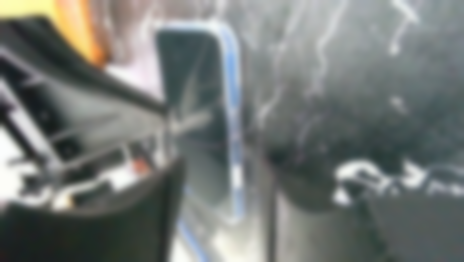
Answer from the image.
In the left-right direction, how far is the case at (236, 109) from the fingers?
Right: 1.0 centimeters
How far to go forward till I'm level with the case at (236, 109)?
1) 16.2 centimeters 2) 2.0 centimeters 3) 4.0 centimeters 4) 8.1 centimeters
2
